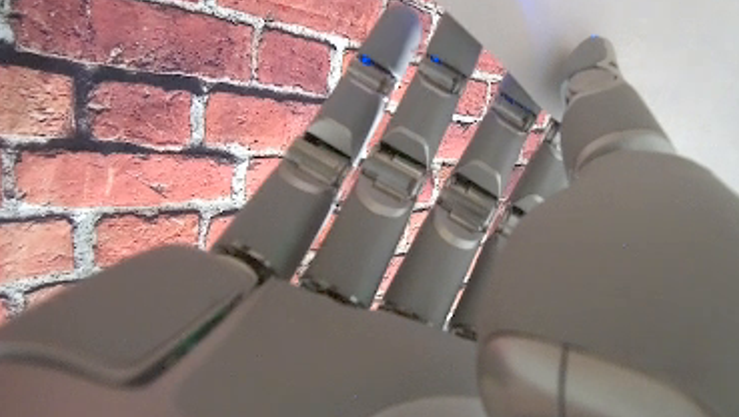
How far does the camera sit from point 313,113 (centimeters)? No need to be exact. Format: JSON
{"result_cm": 59}
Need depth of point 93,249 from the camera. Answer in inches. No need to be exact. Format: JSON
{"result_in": 21}
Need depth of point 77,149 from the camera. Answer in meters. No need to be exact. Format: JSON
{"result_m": 0.49}
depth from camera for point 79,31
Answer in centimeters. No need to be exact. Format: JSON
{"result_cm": 46}
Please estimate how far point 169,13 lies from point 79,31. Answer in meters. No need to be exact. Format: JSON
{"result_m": 0.07}
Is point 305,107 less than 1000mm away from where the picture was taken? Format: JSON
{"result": true}
